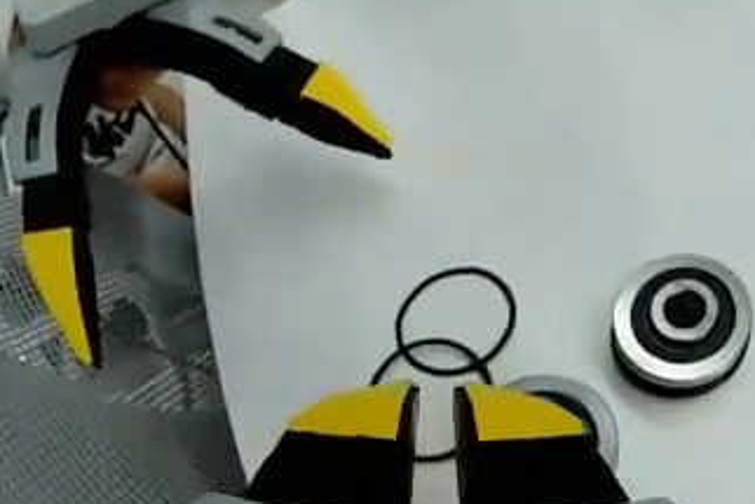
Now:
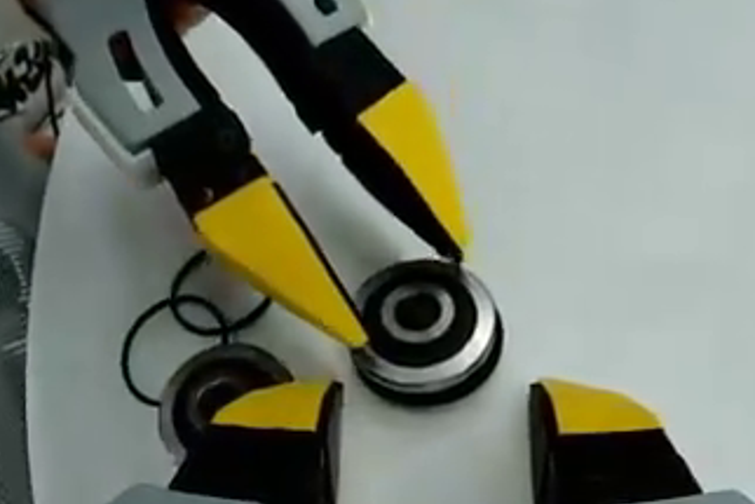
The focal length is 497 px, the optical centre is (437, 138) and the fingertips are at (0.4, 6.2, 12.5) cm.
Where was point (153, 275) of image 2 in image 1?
[369, 322]
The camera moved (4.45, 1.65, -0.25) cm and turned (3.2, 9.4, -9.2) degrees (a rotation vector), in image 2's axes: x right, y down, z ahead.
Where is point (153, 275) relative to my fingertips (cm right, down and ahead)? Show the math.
Same point in image 1: (369, 322)
Lens distortion: too large to triangulate
Depth by eye ≈ 16.5 cm
Right of the camera ≈ -11.0 cm
Down from the camera ≈ 5.3 cm
From the fingertips = (right, down, depth) - fingertips = (-11.0, 5.3, 16.5) - (0.4, 6.2, 12.5) = (-11.4, -0.9, 4.0) cm
Would closing now pinch that exact spot? no
